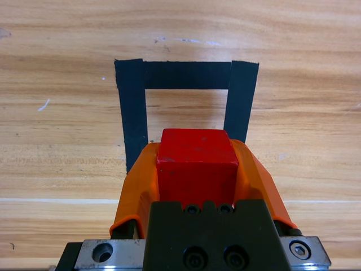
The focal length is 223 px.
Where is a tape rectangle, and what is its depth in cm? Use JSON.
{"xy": [136, 113], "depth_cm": 17.5}
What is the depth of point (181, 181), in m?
0.116
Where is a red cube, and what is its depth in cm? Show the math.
Location: (197, 165)
Edge pixels: (158, 168), (237, 168)
Apparent size = 237 - 158 = 79 px
Real size ≈ 4.0 cm
Depth = focal length · real size / apparent size = 223 · 4.0 / 79 = 11.3 cm
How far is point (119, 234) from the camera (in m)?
0.084
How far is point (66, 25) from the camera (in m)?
0.145
